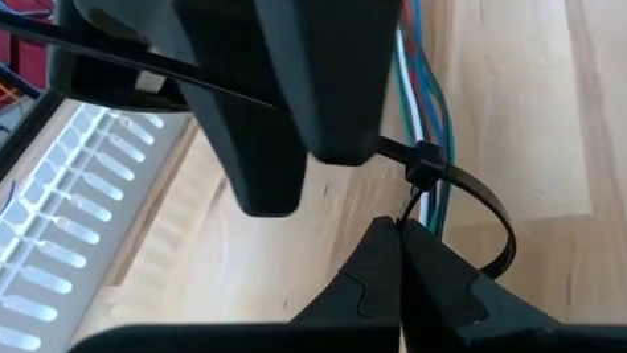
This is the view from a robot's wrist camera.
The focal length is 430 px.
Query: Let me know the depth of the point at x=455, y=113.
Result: 161 millimetres
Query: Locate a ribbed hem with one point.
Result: not found
